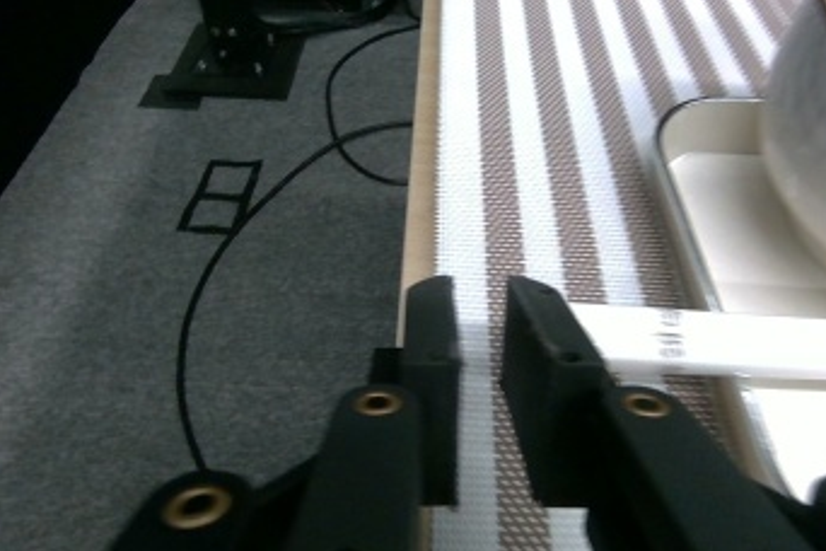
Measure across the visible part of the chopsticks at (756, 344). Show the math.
Physical size ~ 1.4 cm
Opposite edges: (755, 379), (758, 318)
Size in the image = sqrt((758 - 755)**2 + (379 - 318)**2) = 61 px
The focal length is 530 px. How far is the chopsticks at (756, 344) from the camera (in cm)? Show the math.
Distance from the camera = focal length * physical size / size in the image = 530 * 1.4 / 61 = 12.2 cm
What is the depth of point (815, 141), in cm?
12.4
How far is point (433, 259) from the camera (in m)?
0.167
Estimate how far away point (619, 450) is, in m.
0.064
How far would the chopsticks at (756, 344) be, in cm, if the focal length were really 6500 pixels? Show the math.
Distance from the camera = focal length * physical size / size in the image = 6500 * 1.4 / 61 = 149.2 cm
